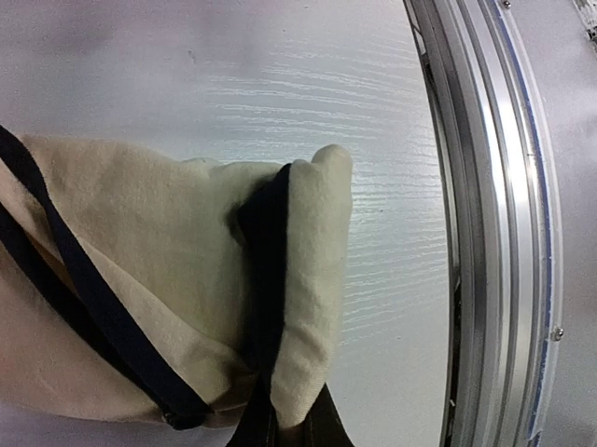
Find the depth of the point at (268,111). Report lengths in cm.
10.8
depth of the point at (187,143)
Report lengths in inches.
3.8
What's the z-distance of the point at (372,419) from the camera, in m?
0.116
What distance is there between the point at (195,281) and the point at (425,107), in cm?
12.8
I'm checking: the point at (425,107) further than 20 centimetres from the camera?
Nope.
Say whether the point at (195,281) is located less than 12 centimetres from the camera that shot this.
Yep.
